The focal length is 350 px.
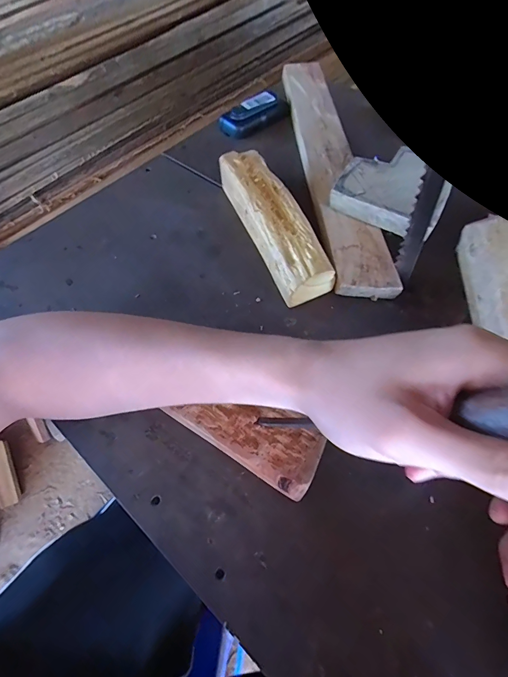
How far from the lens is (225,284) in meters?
0.38

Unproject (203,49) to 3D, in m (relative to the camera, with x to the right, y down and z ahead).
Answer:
(-0.181, -1.027, 1.255)

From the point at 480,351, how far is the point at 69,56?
1.39m

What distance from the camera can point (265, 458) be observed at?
0.853ft

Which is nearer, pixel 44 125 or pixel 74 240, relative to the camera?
pixel 74 240

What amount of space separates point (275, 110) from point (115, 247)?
318 mm

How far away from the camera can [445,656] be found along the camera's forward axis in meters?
0.22

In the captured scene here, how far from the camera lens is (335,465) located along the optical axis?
0.28 m

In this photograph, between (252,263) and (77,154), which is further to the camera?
(77,154)

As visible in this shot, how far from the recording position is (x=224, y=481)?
0.28 meters

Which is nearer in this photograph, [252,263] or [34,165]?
[252,263]

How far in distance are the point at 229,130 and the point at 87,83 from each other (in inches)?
34.15

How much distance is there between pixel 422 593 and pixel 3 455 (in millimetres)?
1085

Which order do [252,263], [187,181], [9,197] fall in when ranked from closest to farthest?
[252,263] → [187,181] → [9,197]

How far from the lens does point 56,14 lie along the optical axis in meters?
0.98

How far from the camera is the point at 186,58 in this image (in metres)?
1.24

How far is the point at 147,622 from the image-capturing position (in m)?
0.36

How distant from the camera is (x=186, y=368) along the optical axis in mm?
208

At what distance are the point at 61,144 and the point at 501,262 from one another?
4.324 ft

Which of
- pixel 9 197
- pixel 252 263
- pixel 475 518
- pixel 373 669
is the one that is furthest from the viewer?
pixel 9 197

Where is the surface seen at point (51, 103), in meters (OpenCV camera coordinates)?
(-0.610, -0.707, 1.062)

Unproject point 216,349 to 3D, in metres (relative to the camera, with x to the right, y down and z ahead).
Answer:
(-0.022, 0.007, 0.210)

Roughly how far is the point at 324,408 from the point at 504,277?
0.438 feet
